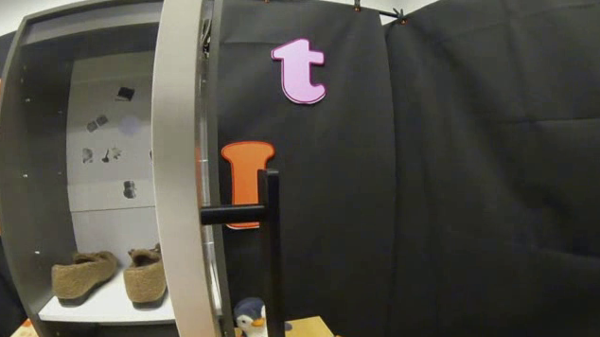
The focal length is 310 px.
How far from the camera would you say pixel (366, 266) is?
96.4 cm.

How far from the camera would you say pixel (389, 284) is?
98.6 cm.

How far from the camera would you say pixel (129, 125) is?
65.8 cm.

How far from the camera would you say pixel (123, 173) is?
64.6 cm.

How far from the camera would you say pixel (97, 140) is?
62.7 cm.

